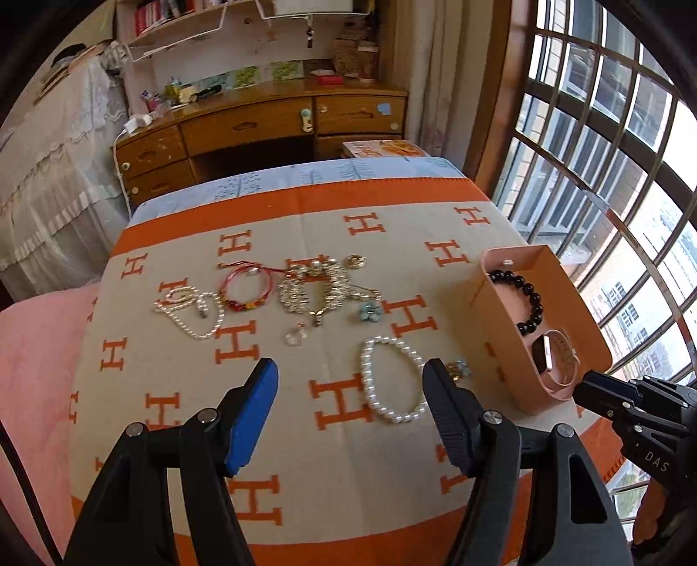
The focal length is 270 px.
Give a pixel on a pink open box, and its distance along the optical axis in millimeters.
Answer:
[496,331], 230 millimeters

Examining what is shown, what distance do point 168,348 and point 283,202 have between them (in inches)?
10.37

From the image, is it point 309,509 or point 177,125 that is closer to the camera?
point 309,509

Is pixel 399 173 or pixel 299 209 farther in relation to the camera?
pixel 399 173

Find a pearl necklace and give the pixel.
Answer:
[196, 314]

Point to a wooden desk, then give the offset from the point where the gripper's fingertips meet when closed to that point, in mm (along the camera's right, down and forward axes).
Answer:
[261,126], offset (-304, -636, 652)

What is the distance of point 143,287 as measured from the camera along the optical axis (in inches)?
11.20

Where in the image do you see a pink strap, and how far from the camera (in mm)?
[562,348], 223 mm

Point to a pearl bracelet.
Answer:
(368,379)

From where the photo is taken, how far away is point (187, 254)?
1.044ft

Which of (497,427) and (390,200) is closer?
(497,427)

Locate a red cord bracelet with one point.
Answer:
(244,279)

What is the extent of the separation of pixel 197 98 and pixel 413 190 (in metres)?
1.19

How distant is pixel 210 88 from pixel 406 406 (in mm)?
1497

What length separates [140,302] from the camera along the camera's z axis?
27.0cm

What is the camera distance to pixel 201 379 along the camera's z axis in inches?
8.61

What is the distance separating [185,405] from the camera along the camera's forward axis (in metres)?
0.20

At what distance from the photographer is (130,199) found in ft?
2.71

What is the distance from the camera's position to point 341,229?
13.51 inches

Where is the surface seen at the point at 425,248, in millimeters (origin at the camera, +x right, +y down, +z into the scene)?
(99, -60, 324)

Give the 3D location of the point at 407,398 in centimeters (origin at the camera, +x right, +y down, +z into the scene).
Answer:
(5.2, 8.8, 21.4)

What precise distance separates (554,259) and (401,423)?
0.881 ft

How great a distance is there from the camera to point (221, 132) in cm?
76.0
